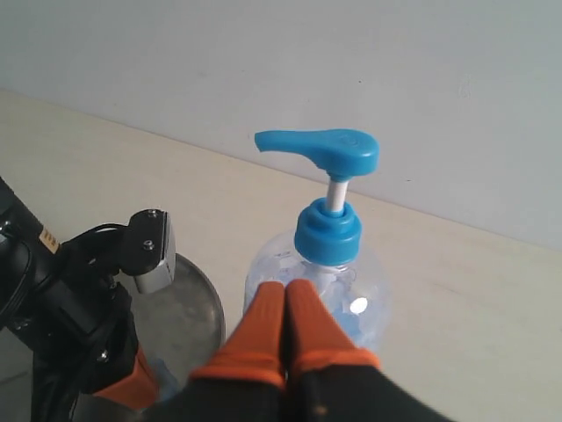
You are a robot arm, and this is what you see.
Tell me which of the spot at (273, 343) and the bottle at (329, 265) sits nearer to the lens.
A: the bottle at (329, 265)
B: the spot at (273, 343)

B

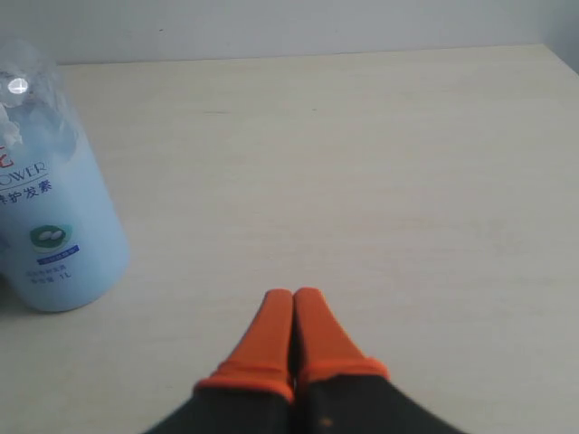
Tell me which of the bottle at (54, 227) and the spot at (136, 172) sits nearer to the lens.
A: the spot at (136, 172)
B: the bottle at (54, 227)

B

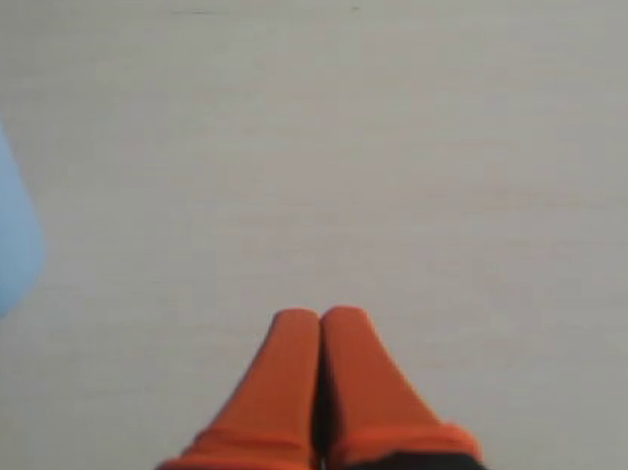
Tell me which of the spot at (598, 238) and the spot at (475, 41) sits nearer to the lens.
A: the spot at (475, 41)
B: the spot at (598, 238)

B

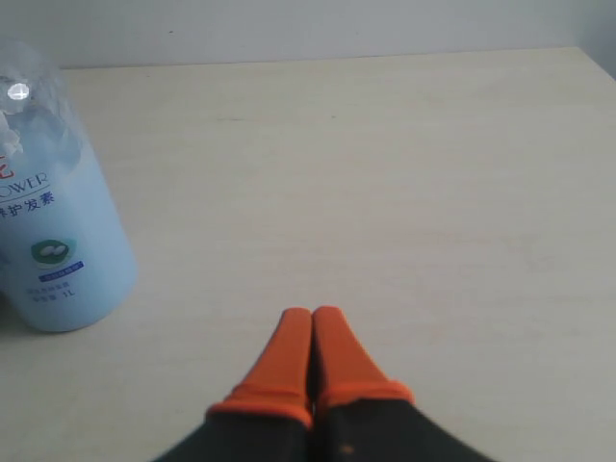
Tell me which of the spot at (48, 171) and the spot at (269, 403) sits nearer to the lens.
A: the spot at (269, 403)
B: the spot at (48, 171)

A

